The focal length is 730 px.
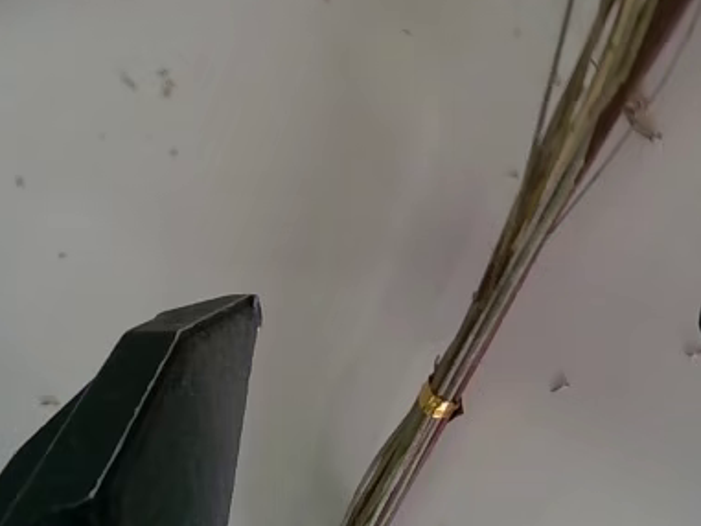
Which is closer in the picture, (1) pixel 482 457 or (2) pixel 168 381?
(2) pixel 168 381

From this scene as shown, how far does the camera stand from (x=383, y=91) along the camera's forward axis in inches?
6.32

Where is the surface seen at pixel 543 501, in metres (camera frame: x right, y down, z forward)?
(0.042, 0.051, 0.154)

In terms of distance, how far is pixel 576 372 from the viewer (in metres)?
0.150

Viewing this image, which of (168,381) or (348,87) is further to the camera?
(348,87)

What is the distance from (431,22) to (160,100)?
0.063 meters

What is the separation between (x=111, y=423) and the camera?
6.8 cm

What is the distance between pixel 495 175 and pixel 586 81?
2.8 cm

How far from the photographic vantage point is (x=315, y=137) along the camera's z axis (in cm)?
16.2

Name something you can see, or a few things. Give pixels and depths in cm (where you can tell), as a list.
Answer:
- gold band (435,403)
- stems (576,175): 13.4 cm

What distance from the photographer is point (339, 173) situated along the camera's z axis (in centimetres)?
16.1

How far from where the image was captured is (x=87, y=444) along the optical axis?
67mm

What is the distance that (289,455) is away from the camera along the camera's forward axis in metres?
0.163

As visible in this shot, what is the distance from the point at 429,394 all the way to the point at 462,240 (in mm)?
35

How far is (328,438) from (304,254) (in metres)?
0.041

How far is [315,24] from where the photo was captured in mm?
162

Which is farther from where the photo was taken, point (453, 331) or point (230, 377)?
point (453, 331)

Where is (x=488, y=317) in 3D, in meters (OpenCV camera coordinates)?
(0.027, 0.010, 0.138)
